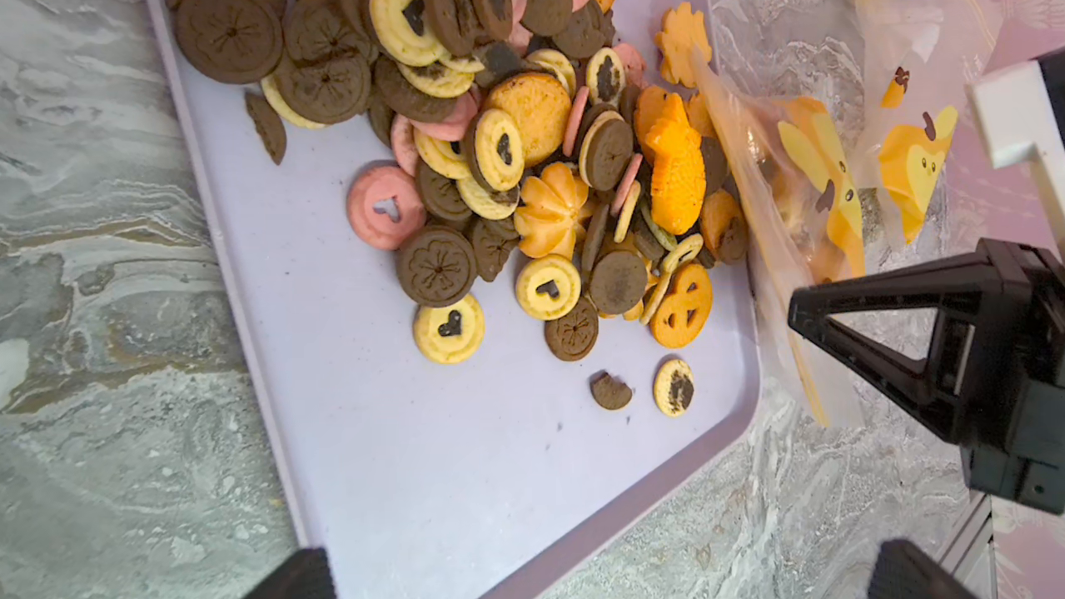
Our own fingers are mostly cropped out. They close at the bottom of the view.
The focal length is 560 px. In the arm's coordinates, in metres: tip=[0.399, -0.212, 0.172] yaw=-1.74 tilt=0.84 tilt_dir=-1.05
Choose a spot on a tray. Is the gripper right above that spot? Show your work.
Tray: pixel (459, 477)
Where the gripper would land: (339, 406)
Offset right in the image ~ 0.048 m
Offset up in the image ~ -0.035 m
Image right, in the arm's axes = (cos(yaw), sin(yaw)) = (cos(-1.74), sin(-1.74)) = (-0.168, -0.986)
Image up, in the arm's axes = (-sin(yaw), cos(yaw)) = (0.986, -0.168)
Move = offset right * image right + offset up * image up = 0.048 * (-0.168, -0.986) + (-0.035) * (0.986, -0.168) = (-0.043, -0.041) m
Target = tip + move = (0.399, -0.212) + (-0.043, -0.041) = (0.356, -0.253) m
Length of the move = sqrt((-0.043)**2 + (-0.041)**2) = 0.059 m
Lined up (within 0.02 m)? 0.059 >= 0.02, so no
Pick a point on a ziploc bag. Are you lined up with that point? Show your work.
Ziploc bag: pixel (775, 133)
Where the gripper would land: (339, 406)
Offset right in the image ~ 0.230 m
Offset up in the image ~ 0.121 m
Image right, in the arm's axes = (cos(yaw), sin(yaw)) = (cos(-1.74), sin(-1.74)) = (-0.168, -0.986)
Image up, in the arm's axes = (-sin(yaw), cos(yaw)) = (0.986, -0.168)
Move = offset right * image right + offset up * image up = 0.230 * (-0.168, -0.986) + 0.121 * (0.986, -0.168) = (0.081, -0.247) m
Target = tip + move = (0.399, -0.212) + (0.081, -0.247) = (0.480, -0.459) m
Length of the move = sqrt(0.081**2 + (-0.247)**2) = 0.260 m
Lined up (within 0.02 m)? 0.260 >= 0.02, so no
